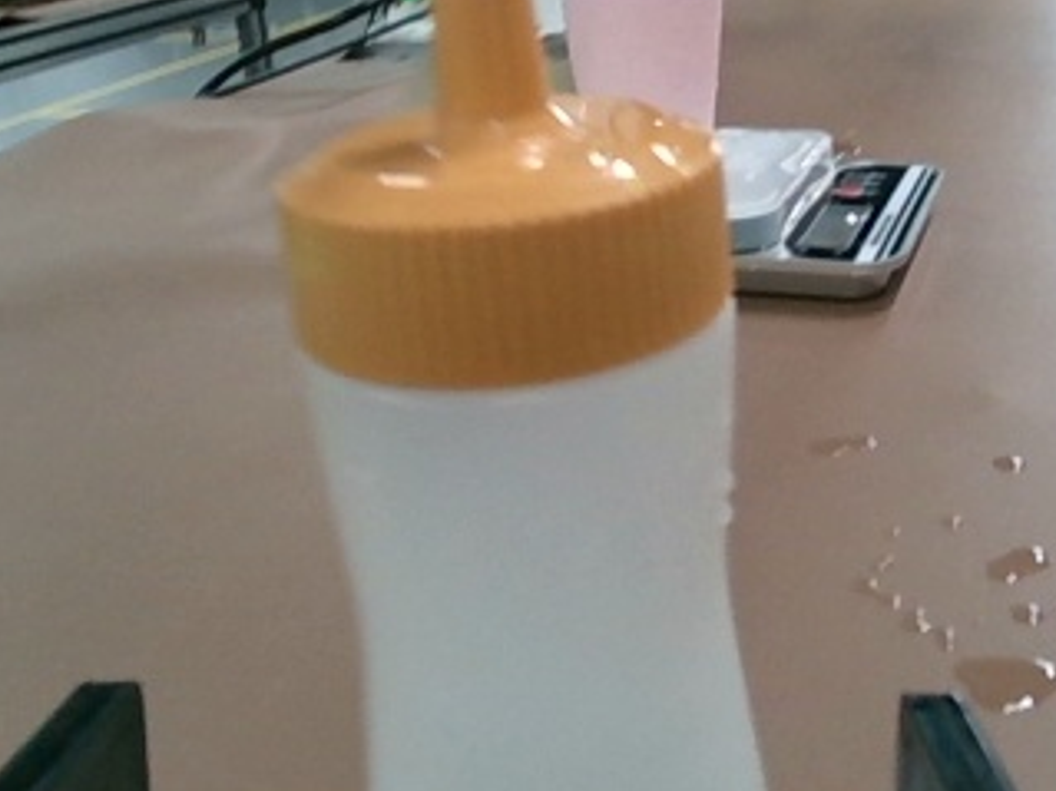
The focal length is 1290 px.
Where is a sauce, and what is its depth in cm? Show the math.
Location: (544, 577)
Endpoints: (320, 450), (731, 405)
Apparent size = √((731 - 320)² + (450 - 405)²) = 413 px
Physical size ≈ 4.8 cm
Depth = focal length × physical size / apparent size = 1290 × 4.8 / 413 = 15.0 cm
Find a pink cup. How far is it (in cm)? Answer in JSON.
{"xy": [643, 44], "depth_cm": 55.5}
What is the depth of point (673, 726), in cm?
15.5
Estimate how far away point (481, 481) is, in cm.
13.6
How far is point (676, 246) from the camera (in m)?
0.136
